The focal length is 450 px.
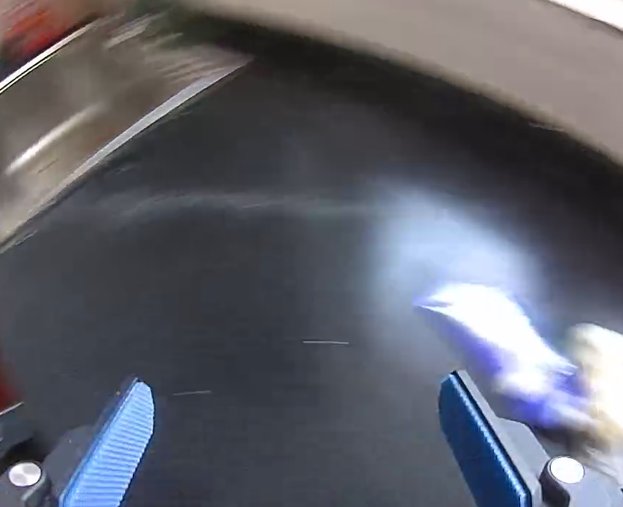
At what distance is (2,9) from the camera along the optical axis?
0.720 metres

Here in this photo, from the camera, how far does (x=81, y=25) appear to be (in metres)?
0.819

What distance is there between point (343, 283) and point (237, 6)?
45.6cm

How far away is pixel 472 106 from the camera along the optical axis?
0.460 meters

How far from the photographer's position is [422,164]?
457 mm

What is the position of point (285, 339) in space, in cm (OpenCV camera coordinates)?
(-2.1, 7.0, 36.3)

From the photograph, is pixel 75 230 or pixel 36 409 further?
pixel 75 230

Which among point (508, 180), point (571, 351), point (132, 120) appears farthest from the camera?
point (132, 120)

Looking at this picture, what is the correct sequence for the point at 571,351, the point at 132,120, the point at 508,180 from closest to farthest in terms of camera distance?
the point at 571,351
the point at 508,180
the point at 132,120

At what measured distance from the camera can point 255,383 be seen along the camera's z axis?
1.123 feet

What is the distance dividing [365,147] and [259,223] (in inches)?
5.84

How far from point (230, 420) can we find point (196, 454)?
0.126ft

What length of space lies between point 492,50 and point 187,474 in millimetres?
471

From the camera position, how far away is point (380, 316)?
0.364 meters

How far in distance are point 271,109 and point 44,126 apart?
36.5cm

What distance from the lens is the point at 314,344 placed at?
0.359 metres

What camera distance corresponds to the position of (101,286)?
396 mm

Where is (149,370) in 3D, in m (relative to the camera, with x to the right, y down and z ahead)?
(-0.133, 0.096, 0.346)

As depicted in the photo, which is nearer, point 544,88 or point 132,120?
point 544,88

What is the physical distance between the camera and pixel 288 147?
496 mm

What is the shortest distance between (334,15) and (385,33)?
7.3 centimetres

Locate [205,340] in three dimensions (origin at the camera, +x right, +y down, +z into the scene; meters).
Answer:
(-0.088, 0.071, 0.360)

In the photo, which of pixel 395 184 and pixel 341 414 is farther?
pixel 395 184
